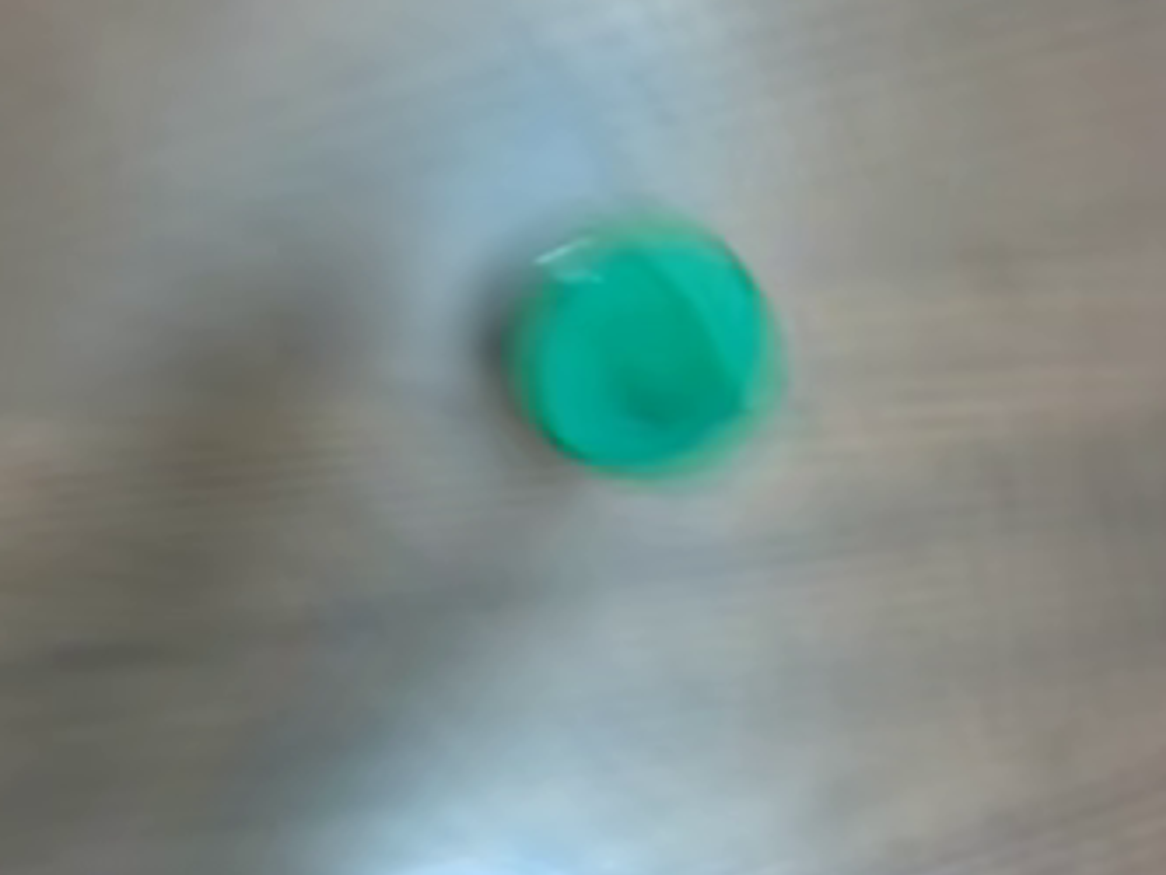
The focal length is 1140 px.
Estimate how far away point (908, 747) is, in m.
0.394
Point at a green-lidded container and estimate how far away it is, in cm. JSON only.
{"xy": [646, 337], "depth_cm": 29.7}
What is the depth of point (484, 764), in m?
0.382
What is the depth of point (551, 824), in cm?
38.4
